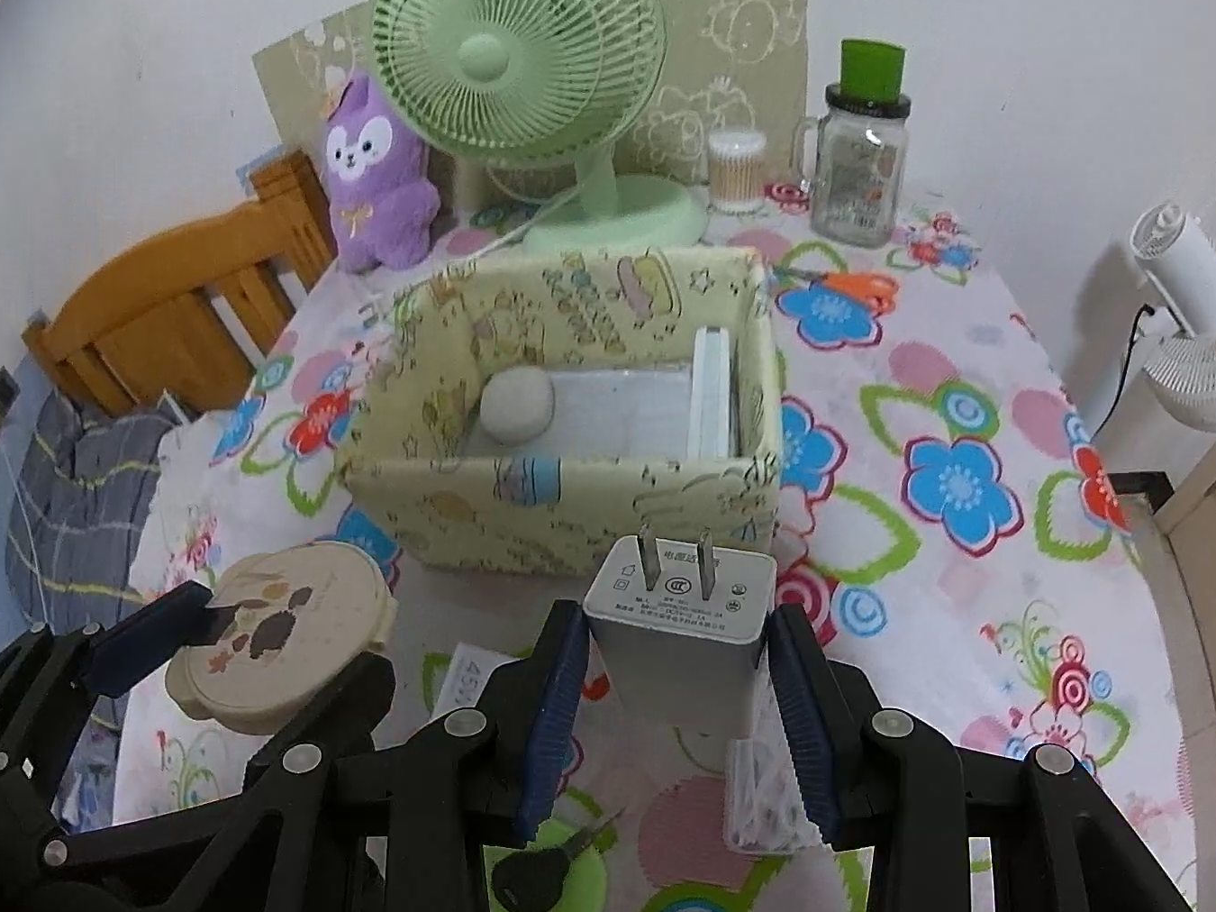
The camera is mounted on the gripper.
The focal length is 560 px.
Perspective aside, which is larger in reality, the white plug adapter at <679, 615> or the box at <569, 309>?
the box
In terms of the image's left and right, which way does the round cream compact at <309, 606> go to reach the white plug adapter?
right
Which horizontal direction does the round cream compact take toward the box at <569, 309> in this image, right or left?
right
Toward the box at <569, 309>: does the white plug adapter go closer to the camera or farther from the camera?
farther
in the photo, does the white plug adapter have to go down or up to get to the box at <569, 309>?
up
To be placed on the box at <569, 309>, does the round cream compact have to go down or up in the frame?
up
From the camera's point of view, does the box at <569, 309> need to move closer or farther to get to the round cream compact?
closer
